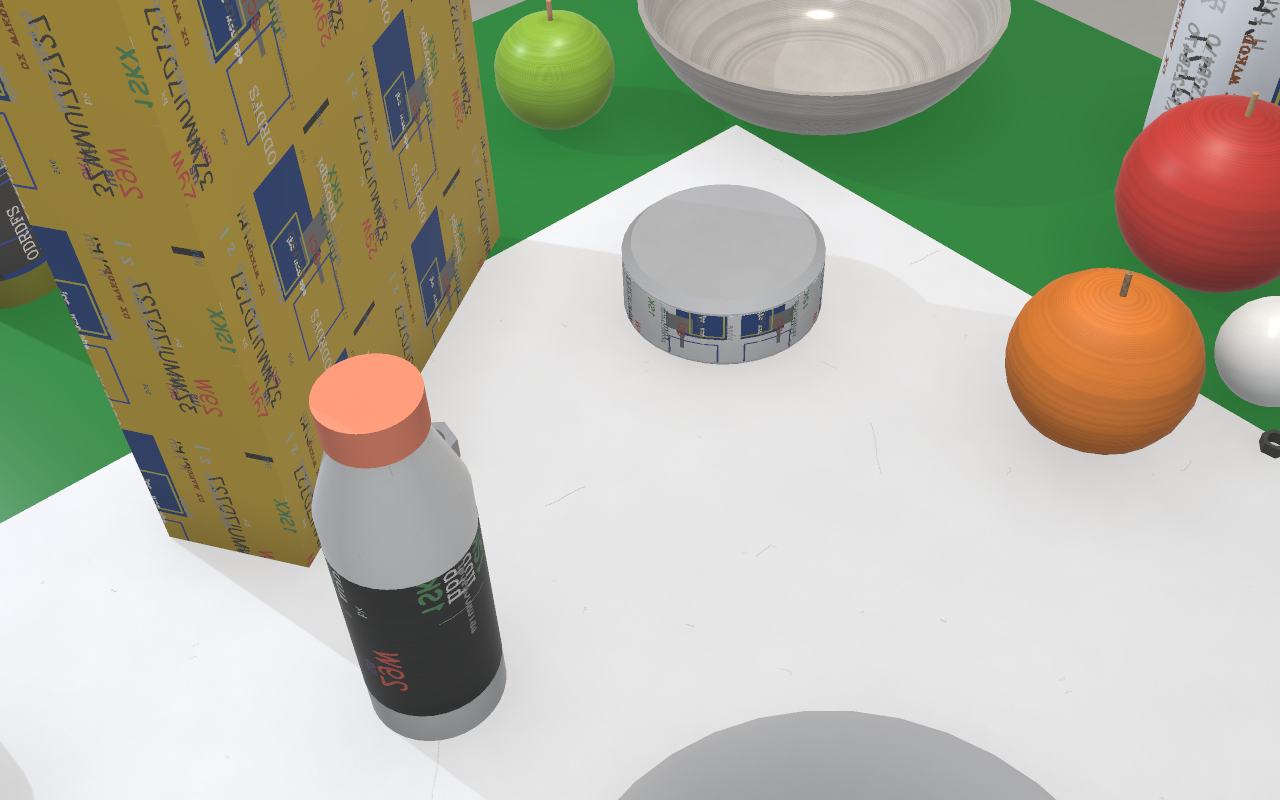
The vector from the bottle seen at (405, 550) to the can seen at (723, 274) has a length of 9 inches.
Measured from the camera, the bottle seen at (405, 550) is 14 inches away.
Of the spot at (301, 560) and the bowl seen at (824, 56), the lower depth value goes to the spot at (301, 560).
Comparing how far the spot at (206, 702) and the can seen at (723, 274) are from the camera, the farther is the can seen at (723, 274).
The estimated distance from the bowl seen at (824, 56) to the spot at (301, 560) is 16 inches.
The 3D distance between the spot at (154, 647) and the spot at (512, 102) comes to 13 inches.
